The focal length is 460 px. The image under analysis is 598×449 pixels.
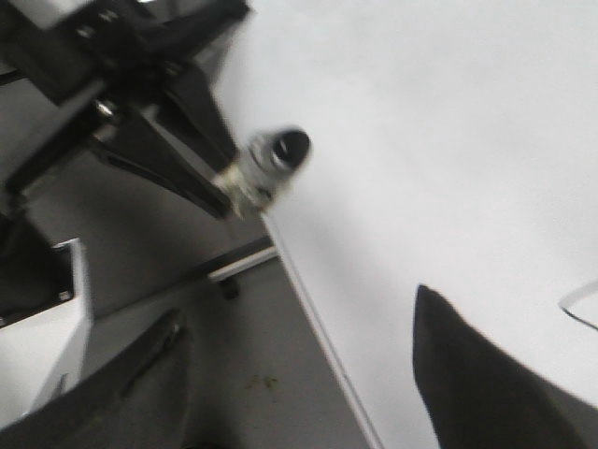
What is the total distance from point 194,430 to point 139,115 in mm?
1088

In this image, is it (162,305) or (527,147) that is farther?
(162,305)

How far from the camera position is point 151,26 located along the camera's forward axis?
8.61 inches

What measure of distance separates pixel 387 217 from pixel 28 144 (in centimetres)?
32.2

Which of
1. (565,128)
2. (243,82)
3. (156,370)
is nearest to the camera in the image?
(156,370)

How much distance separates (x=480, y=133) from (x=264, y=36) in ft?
1.282

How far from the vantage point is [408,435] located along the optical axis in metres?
0.424

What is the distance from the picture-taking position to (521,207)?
0.337 m

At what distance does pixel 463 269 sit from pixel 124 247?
967mm

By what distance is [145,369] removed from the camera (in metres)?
0.083

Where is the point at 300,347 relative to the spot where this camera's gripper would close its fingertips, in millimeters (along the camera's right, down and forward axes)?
(8, 322, 1103)

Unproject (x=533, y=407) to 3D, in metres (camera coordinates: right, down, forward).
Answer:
(0.035, 0.029, 0.068)

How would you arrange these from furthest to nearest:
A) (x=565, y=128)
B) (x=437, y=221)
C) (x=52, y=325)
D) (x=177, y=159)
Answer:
(x=52, y=325) > (x=437, y=221) > (x=565, y=128) > (x=177, y=159)

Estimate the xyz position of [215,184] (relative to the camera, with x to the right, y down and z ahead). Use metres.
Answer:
(-0.043, -0.015, 0.245)

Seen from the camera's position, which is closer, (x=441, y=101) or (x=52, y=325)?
(x=441, y=101)

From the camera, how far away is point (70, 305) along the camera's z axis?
496 millimetres

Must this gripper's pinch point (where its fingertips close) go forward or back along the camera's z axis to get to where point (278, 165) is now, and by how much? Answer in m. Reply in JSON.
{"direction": "forward", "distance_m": 0.081}

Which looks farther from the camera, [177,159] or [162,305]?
[162,305]

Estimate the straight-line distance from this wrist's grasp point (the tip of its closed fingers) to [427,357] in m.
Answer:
0.030

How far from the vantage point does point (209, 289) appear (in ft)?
4.449

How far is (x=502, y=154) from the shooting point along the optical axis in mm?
351

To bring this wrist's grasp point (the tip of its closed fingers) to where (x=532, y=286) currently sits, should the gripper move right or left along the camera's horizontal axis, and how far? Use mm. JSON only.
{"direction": "right", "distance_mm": 164}

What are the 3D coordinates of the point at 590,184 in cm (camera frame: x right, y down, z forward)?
(18.9, -1.9, 29.9)

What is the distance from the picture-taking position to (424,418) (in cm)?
40.6

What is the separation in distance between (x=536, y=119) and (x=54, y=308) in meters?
0.488

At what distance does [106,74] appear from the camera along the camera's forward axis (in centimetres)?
19.9

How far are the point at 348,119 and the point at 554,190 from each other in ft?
0.773
